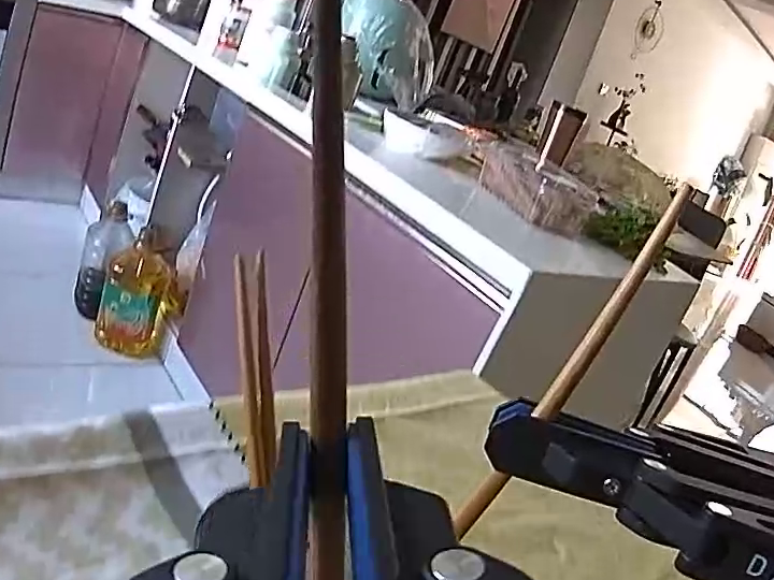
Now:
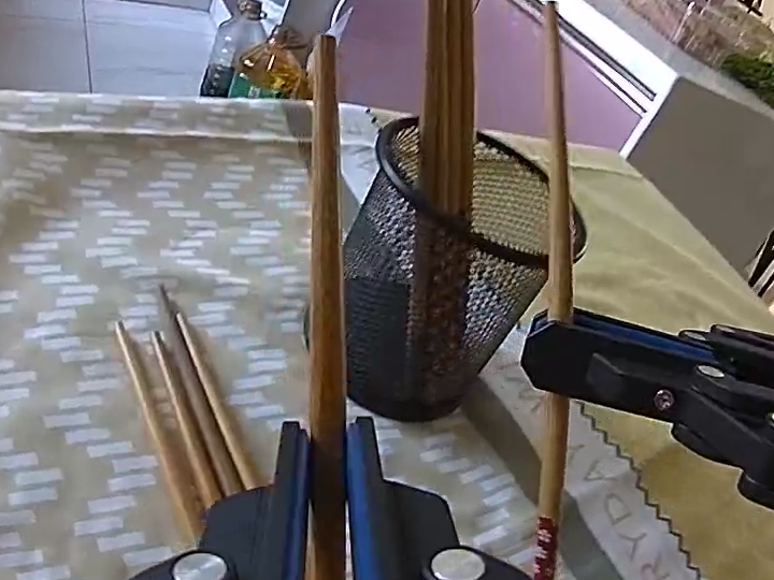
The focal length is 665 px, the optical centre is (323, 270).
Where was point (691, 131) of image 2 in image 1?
[552, 316]
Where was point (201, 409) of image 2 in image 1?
out of view
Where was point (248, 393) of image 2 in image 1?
out of view
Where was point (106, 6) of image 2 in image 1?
out of view
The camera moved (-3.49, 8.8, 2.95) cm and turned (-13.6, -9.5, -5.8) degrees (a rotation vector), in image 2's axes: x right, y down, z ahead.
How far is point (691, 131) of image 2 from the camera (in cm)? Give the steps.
Match in image 1: (552, 316)
Lens distortion: too large to triangulate
Depth by eye ≈ 78.0 cm
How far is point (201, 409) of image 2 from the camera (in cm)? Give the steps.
Match in image 1: out of view, so can't triangulate
Depth by eye ≈ 23.8 cm
